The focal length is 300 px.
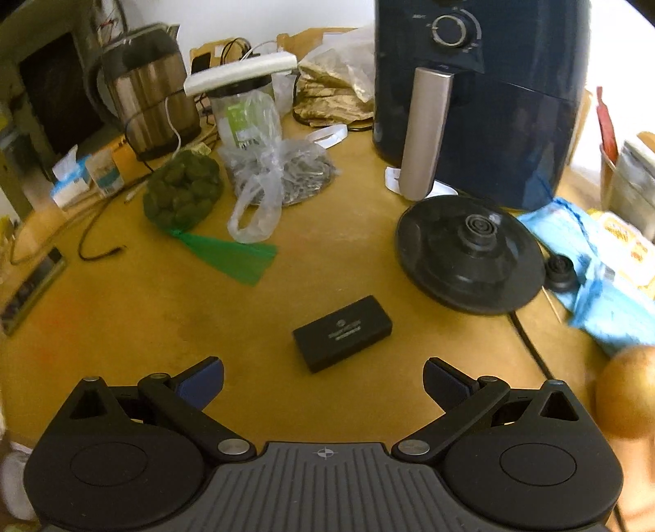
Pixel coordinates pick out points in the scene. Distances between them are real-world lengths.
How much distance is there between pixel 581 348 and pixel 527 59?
254mm

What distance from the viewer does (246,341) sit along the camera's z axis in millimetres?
234

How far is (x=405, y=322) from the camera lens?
9.11 inches

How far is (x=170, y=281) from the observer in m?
0.282

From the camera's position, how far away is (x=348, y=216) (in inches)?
12.36

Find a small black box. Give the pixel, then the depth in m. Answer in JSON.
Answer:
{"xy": [343, 332], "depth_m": 0.215}

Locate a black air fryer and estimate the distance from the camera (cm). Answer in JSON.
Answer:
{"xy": [483, 94], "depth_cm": 21.0}

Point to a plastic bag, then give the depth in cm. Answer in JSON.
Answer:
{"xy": [270, 180], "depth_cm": 32.3}

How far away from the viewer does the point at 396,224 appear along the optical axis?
301 millimetres

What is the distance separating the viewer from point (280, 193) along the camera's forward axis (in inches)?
12.73

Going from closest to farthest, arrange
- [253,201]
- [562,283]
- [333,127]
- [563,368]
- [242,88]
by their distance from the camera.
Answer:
[563,368], [562,283], [253,201], [242,88], [333,127]

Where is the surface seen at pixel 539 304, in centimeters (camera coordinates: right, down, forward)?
(19.1, 1.7, 22.4)

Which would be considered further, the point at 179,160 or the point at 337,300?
the point at 179,160

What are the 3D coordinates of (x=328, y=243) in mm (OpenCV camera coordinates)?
(5, -40, 292)

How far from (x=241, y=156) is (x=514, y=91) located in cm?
32.0

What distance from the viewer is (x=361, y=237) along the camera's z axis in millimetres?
293

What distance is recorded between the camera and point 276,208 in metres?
0.317

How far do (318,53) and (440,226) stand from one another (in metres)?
0.404

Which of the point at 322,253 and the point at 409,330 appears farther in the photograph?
the point at 322,253

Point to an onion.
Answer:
(629, 393)

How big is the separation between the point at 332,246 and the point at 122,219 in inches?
12.45
